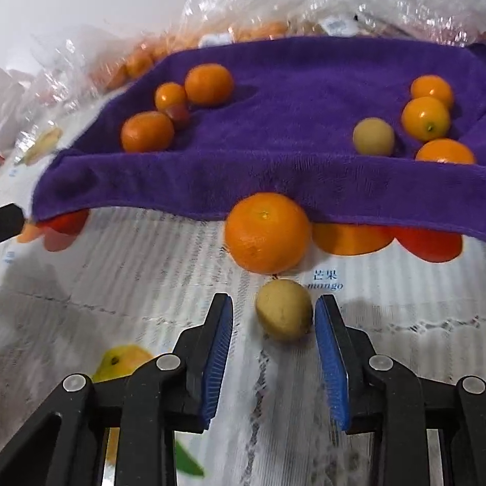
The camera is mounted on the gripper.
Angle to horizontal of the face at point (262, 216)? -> 14 degrees
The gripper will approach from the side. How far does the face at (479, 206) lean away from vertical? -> 11 degrees
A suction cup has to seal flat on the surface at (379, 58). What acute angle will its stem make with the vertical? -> 55 degrees
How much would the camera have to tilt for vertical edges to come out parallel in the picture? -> 50 degrees
